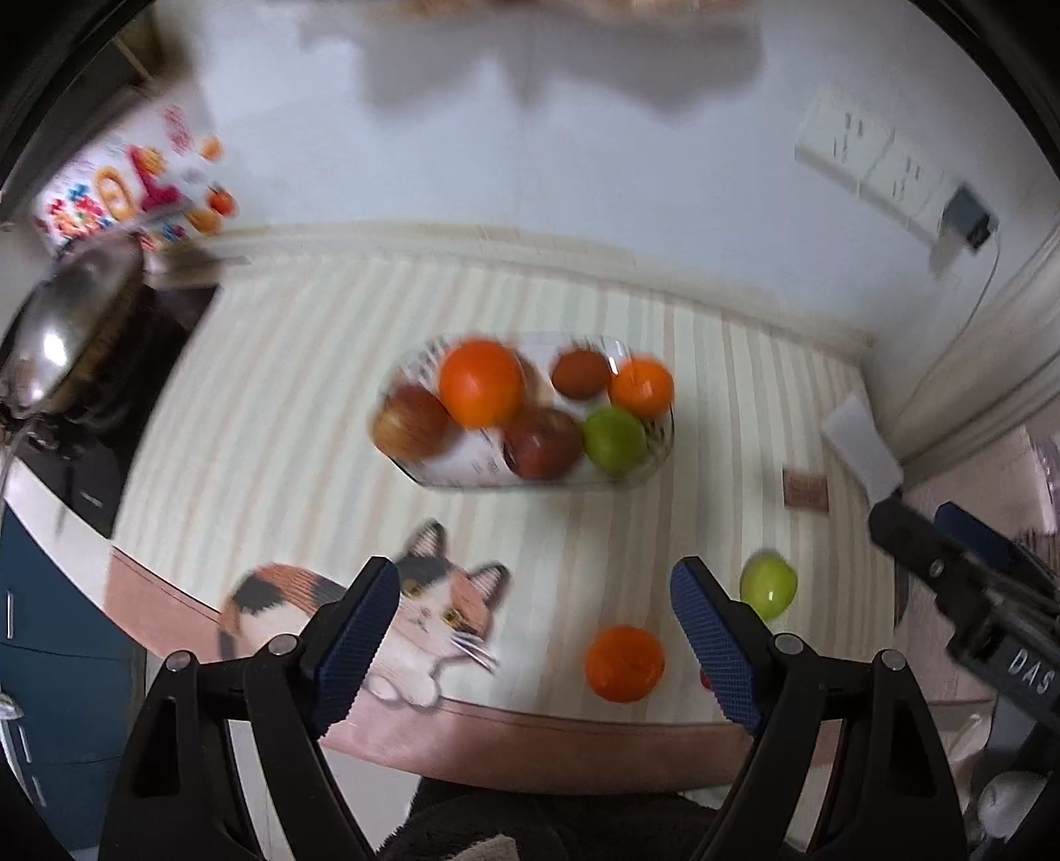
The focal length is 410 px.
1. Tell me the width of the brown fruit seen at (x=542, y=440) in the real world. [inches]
2.5 in.
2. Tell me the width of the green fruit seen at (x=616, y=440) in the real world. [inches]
2.1 in.
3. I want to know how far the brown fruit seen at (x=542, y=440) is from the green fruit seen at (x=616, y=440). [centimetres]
6.3 cm.
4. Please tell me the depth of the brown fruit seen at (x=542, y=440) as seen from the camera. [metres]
0.318 m.
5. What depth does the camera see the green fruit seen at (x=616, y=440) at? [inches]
13.1 in.
